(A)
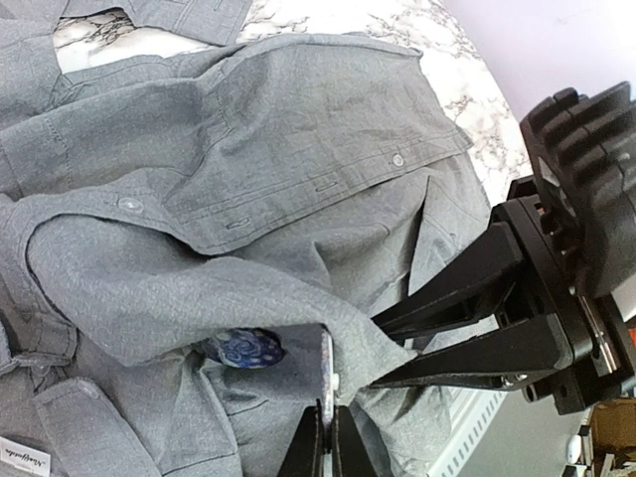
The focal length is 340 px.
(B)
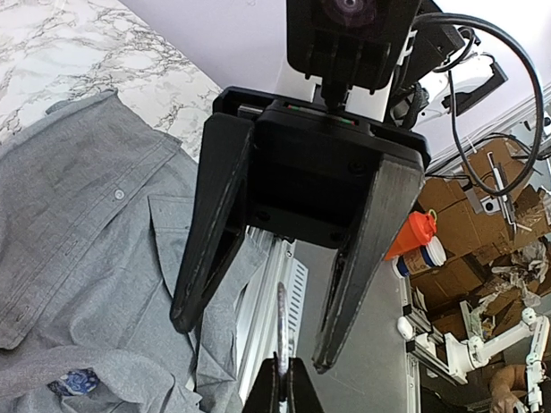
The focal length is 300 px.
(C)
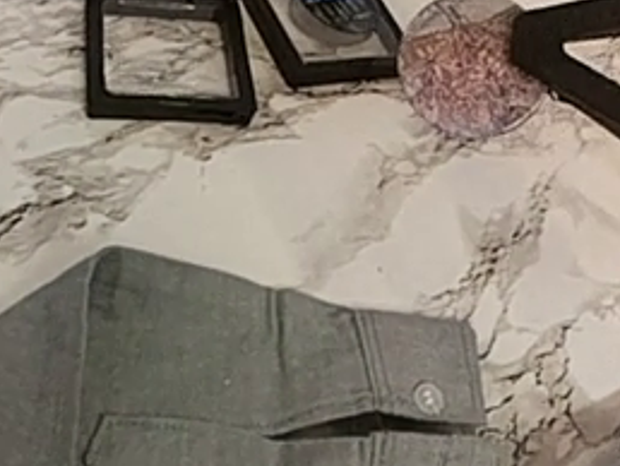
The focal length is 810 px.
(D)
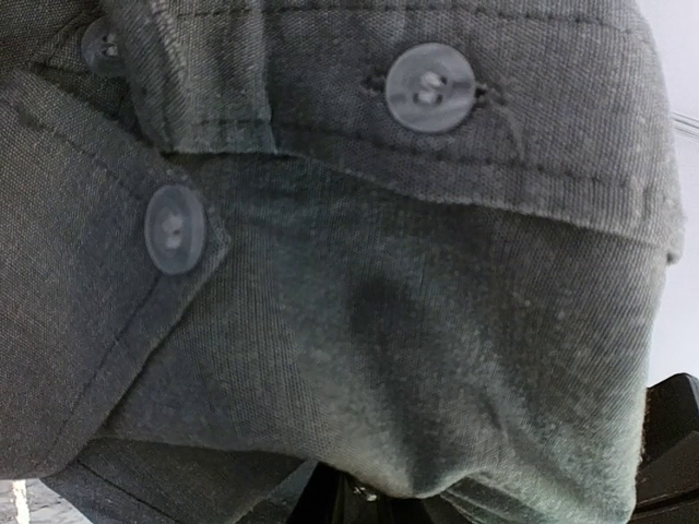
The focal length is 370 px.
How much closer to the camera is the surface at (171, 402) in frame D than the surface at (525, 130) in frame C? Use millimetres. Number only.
328

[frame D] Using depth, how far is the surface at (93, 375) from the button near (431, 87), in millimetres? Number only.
97

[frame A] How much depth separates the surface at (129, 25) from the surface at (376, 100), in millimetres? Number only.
122

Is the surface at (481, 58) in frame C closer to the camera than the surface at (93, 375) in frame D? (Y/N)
N

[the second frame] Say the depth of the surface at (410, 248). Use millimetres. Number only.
739

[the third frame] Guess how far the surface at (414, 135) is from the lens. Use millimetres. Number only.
372

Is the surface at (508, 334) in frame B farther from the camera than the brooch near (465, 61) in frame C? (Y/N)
Y

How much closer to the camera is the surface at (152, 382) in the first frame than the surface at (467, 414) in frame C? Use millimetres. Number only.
155

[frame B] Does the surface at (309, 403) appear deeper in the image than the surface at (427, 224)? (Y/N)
N

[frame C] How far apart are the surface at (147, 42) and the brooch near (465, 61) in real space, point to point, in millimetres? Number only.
176

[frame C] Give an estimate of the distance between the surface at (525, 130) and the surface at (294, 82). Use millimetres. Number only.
124

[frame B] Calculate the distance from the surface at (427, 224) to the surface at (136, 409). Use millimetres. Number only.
729

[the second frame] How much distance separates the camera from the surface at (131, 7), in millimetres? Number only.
552

